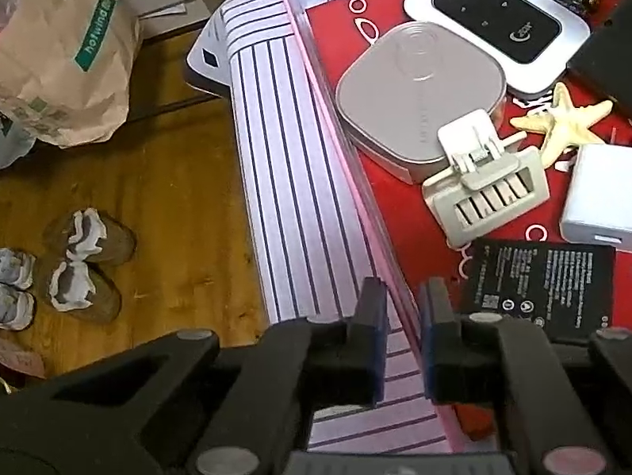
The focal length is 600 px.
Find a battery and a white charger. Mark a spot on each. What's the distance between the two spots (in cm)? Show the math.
Battery: pixel (558, 287), depth ~ 23.6 cm
White charger: pixel (616, 202), depth ~ 23.4 cm
Offset in the image plane ~ 4.3 cm
Depth offset = 23.6 - 23.4 = 0.2 cm
Distance = sqrt(offset in the image plane**2 + depth offset**2) = sqrt(4.3**2 + 0.2**2) = 4.3 cm
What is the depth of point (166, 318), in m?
1.002
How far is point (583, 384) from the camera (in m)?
0.086
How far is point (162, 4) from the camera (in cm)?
125.5
